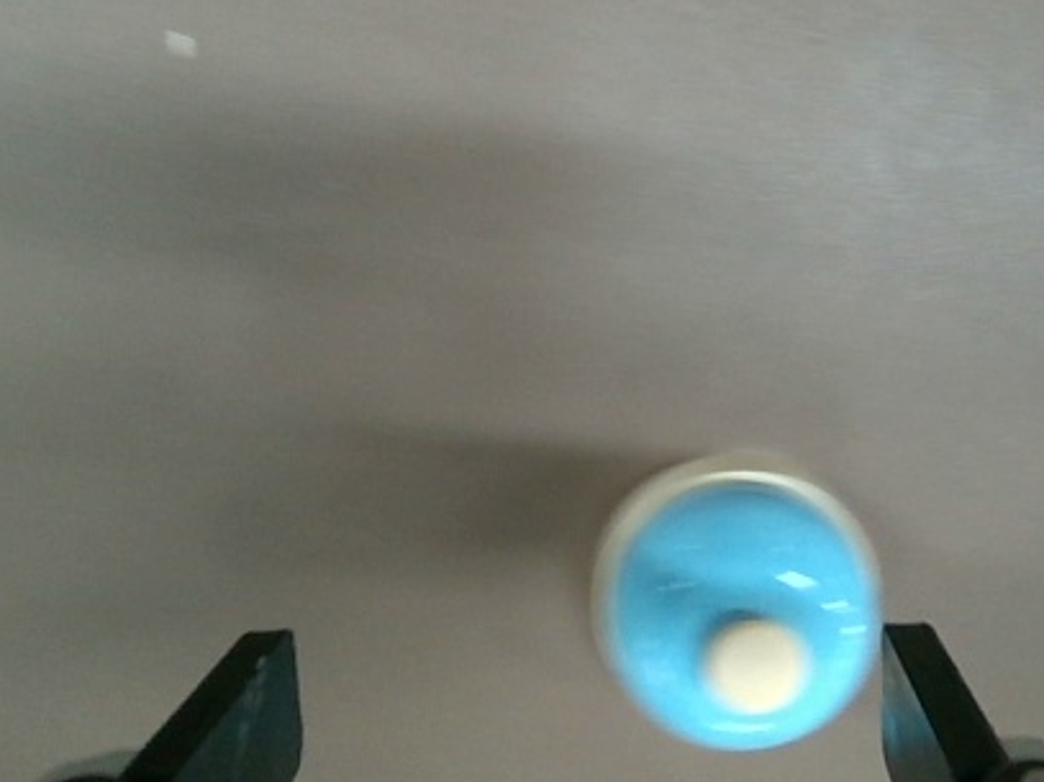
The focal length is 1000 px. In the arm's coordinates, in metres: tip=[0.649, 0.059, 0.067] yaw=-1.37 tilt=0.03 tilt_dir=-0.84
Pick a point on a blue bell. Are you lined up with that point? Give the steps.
Blue bell: at (740, 603)
Spot straight below the gripper: (598, 505)
Error right in the image ≈ 0.029 m
Error up in the image ≈ -0.010 m
Image right, in the arm's axes = (cos(yaw), sin(yaw)) = (cos(-1.37), sin(-1.37)) = (0.199, -0.980)
Image up, in the arm's axes = (-sin(yaw), cos(yaw)) = (0.980, 0.199)
Move = error right × image right + error up × image up = 0.029 × (0.199, -0.980) + (-0.010) × (0.980, 0.199) = (-0.004, -0.030) m
Goal = tip + move = (0.649, 0.059) + (-0.004, -0.030) = (0.645, 0.029) m
Distance to move = √((-0.004)² + (-0.030)²) = 0.030 m
Lined up (within 0.02 m)? 0.030 ≥ 0.02, so no
